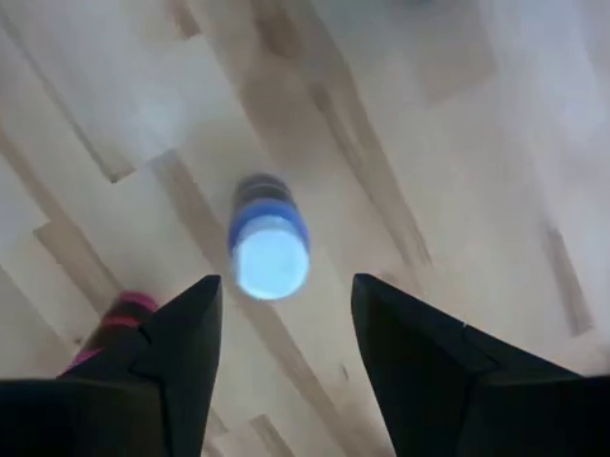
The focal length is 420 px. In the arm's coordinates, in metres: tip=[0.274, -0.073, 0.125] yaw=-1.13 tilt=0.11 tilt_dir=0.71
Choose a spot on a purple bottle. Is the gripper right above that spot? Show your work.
Purple bottle: at (268, 241)
Spot straight below the gripper: (289, 251)
Gap right in the picture ≈ -0.007 m
Gap up in the picture ≈ 0.003 m
Picture right, in the arm's axes = (cos(yaw), sin(yaw)) = (cos(-1.13), sin(-1.13)) = (0.427, -0.904)
Picture up, in the arm's axes = (-sin(yaw), cos(yaw)) = (0.904, 0.427)
Move = gap right · picture right + gap up · picture up = -0.007 · (0.427, -0.904) + 0.003 · (0.904, 0.427) = (0.000, 0.008) m
New position = tip + move = (0.274, -0.073) + (0.000, 0.008) = (0.274, -0.065) m
Length of the move = √(0.000² + 0.008²) = 0.008 m
Lined up (within 0.02 m)? 0.008 < 0.02, so yes
